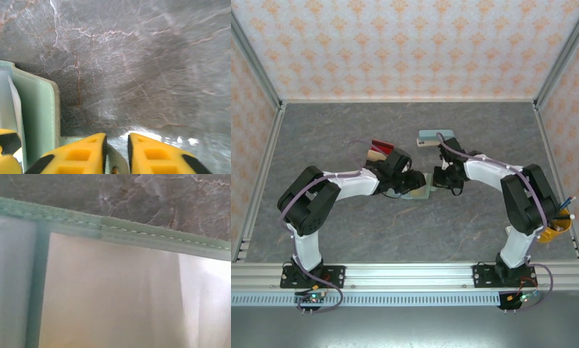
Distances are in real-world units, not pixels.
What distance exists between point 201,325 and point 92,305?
4.6cm

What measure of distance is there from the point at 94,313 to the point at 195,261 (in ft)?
0.145

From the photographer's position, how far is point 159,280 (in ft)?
0.357

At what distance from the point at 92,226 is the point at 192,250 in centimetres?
4.1

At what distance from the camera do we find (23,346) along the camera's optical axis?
0.093 metres

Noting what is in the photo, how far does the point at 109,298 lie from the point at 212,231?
0.227 feet

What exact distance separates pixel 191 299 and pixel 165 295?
0.041 ft

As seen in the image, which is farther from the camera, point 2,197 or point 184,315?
point 184,315

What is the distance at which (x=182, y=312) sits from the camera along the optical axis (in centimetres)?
11.3

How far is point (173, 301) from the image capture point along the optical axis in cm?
11.2

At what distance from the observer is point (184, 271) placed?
0.370ft

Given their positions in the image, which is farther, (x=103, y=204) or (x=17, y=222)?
(x=103, y=204)

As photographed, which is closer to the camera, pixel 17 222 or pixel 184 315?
pixel 17 222

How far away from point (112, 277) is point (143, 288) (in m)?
0.013

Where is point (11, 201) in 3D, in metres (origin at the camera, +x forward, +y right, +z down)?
(0.093, -0.029, -0.017)

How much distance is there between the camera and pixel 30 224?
0.092 m

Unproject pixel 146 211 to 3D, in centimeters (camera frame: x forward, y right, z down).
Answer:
(12.0, 1.2, -1.9)

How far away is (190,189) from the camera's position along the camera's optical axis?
132mm

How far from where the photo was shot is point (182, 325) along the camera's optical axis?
11.4 centimetres

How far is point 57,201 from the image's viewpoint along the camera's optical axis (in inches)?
3.99

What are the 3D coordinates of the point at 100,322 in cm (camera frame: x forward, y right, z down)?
(10.1, -0.5, 2.0)
